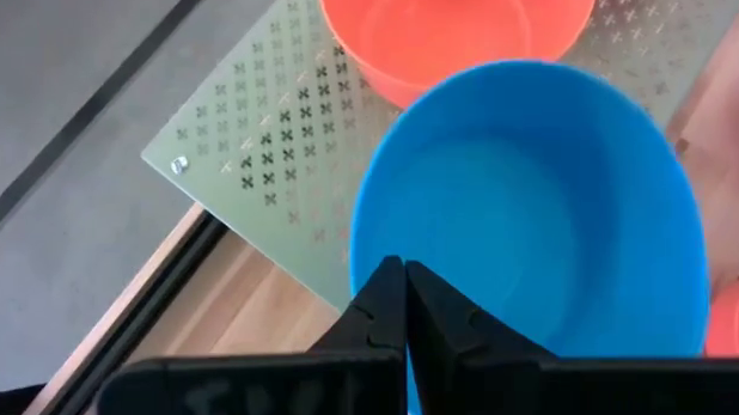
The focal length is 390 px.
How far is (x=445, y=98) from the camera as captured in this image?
0.402ft

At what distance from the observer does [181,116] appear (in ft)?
0.724

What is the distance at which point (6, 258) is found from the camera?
1325mm

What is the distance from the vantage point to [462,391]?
0.197 ft

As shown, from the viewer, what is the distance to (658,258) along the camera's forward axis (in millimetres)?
135

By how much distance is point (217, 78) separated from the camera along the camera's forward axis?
22.5 centimetres

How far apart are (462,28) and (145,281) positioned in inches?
12.17

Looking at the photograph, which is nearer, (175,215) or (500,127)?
(500,127)

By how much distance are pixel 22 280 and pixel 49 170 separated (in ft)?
1.299

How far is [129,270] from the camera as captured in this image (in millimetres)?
1248

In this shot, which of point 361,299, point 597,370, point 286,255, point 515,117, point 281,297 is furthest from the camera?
point 281,297

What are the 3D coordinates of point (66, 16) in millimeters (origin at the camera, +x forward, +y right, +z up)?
(1592, -1247, 787)

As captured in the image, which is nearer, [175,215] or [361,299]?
[361,299]

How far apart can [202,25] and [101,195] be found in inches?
29.20

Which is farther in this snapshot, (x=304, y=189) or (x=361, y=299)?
(x=304, y=189)

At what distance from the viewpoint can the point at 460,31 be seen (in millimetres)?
215

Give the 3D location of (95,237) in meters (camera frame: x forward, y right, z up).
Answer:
(1.301, -0.926, -0.101)

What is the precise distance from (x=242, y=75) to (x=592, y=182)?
7.44 inches

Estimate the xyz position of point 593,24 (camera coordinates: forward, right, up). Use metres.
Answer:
(0.210, 0.123, 0.101)

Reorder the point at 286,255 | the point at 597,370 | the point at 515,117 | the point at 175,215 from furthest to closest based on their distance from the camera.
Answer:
the point at 175,215
the point at 286,255
the point at 515,117
the point at 597,370

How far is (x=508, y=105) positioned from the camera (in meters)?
0.134

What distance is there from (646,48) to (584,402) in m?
0.233

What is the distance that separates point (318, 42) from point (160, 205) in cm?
126.9
